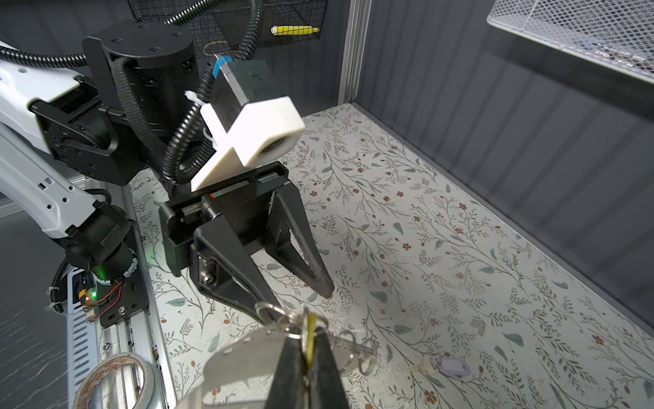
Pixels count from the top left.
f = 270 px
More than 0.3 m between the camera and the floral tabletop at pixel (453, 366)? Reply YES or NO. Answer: YES
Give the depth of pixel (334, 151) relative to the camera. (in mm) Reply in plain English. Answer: Pixel (334, 151) has a depth from the camera of 764 mm.
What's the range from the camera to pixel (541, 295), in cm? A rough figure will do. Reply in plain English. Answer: Along the camera's viewing axis, pixel (541, 295) is 54 cm out.
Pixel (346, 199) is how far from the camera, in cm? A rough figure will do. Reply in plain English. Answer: The distance between the lens and pixel (346, 199) is 66 cm.
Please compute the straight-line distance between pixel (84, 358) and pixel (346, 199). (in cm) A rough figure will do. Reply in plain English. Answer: From pixel (84, 358) to pixel (346, 199) it is 54 cm.
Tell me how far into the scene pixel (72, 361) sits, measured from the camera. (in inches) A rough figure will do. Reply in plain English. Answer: From the lens, pixel (72, 361) is about 16 in away.
